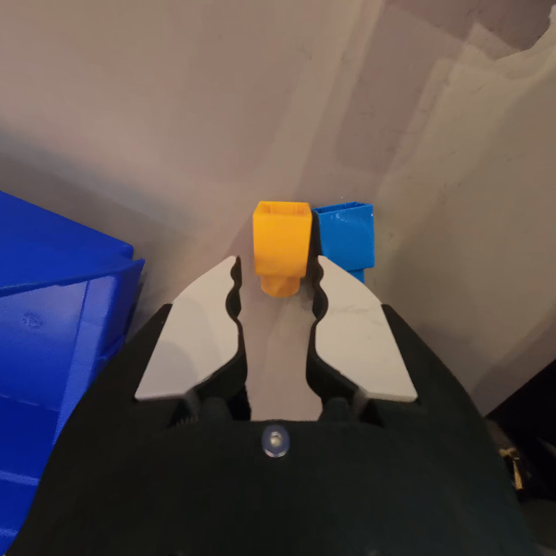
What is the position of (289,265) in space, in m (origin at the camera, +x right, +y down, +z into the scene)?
(0.007, -0.007, 0.141)

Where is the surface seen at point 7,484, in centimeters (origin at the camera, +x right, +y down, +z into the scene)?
(-19.7, 15.0, 16.9)

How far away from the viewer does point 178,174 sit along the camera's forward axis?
150 millimetres

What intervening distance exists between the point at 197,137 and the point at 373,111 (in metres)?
0.108

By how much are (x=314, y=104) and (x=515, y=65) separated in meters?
0.116

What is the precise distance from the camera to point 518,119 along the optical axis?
14.3 centimetres

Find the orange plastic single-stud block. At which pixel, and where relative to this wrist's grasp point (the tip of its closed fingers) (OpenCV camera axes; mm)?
(281, 240), offset (2, -11, -8)

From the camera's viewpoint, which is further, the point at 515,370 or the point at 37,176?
the point at 515,370

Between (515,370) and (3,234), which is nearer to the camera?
(3,234)

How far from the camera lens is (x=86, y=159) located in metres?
0.145

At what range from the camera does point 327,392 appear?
71mm

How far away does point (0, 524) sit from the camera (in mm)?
153

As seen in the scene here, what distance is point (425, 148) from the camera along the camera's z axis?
0.486 feet

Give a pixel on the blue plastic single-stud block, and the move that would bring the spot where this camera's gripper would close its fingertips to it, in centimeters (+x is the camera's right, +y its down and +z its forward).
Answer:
(346, 237), offset (4.0, -1.3, -0.6)

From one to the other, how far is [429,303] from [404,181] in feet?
0.326

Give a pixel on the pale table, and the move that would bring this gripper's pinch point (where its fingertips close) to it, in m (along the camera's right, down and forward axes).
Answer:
[210,120], offset (-0.040, -0.084, -0.003)

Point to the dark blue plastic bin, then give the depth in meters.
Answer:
(60,301), 0.178 meters

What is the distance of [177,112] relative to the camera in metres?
0.138

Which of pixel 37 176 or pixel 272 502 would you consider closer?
pixel 272 502

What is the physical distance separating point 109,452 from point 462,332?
0.246m

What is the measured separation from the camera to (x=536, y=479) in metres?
0.337
